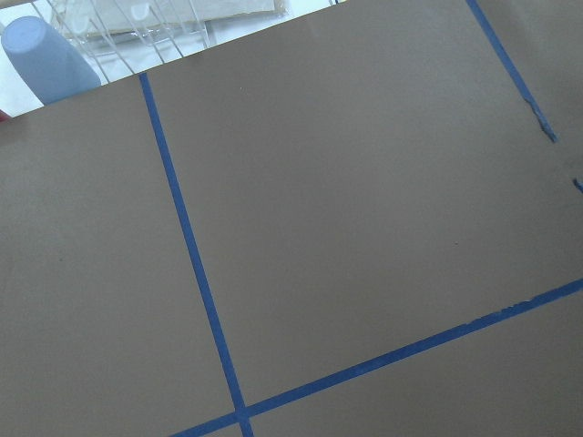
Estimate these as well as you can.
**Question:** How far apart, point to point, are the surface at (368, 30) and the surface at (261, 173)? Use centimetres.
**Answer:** 21.9

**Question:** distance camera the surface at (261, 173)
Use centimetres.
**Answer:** 46.9

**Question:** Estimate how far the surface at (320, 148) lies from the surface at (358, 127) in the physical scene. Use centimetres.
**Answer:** 5.0

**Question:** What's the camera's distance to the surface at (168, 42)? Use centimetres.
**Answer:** 61.8

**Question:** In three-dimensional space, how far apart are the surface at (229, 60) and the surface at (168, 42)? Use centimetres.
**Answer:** 16.6

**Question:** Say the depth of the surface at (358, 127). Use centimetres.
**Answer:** 47.6

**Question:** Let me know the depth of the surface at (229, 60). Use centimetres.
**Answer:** 50.9

